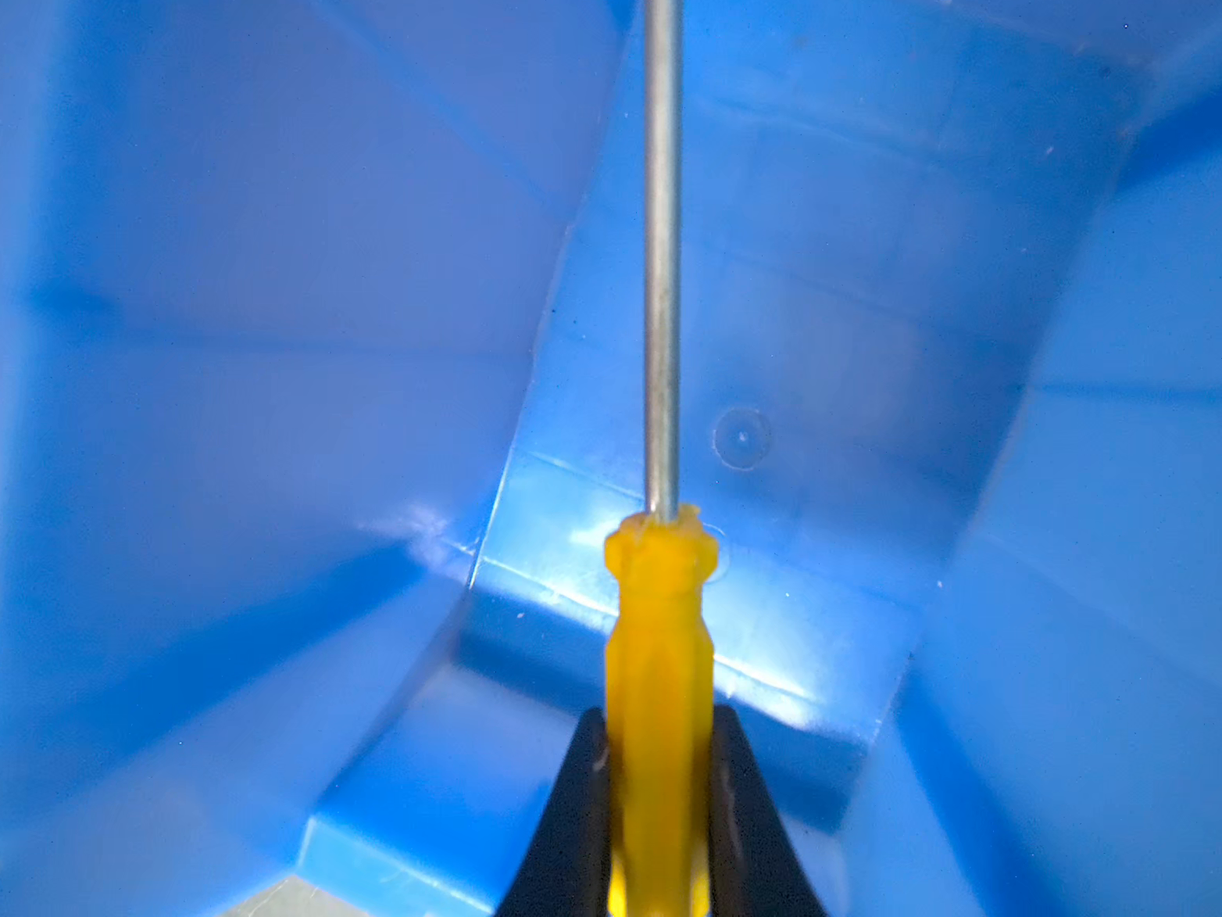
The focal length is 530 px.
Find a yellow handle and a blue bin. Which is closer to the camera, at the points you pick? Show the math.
Yellow handle: at (659, 557), depth ≈ 7.6 cm
Blue bin: at (1055, 218), depth ≈ 12.8 cm
Comparison: 7.6 < 12.8
Answer: yellow handle
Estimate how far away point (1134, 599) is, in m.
0.085
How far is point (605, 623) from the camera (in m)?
0.156
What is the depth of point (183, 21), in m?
0.047
